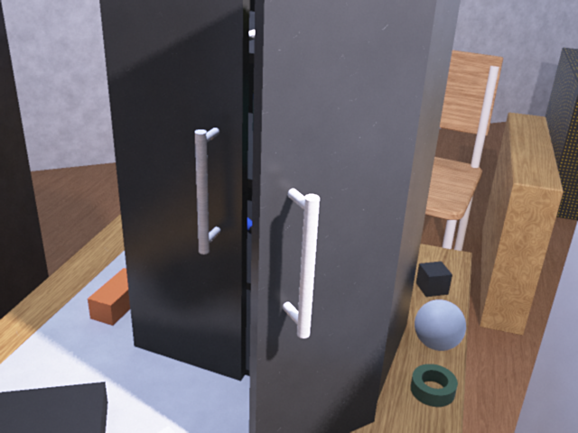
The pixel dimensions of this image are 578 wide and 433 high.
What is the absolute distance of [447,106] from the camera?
2.175 meters

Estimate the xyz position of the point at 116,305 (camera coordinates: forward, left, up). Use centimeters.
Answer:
(84.8, 23.4, -12.1)

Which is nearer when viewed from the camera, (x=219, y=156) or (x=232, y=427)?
(x=219, y=156)

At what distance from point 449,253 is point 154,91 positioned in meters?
0.618

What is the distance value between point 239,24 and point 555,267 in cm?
228.6

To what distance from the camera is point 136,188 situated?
0.692 metres

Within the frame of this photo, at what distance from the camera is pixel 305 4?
437 millimetres

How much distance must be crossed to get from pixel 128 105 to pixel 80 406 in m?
0.327

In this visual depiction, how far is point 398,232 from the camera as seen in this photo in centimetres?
59.2

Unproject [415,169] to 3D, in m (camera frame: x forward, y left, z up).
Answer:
(0.627, -0.127, 0.048)

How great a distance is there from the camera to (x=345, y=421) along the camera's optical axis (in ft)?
2.251

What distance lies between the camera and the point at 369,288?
0.607 m

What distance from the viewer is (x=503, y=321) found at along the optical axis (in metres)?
2.120

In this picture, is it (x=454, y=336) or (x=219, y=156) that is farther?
(x=454, y=336)

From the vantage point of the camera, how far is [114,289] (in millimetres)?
866

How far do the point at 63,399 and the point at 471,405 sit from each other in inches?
56.43

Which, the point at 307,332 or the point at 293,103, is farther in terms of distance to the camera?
the point at 307,332
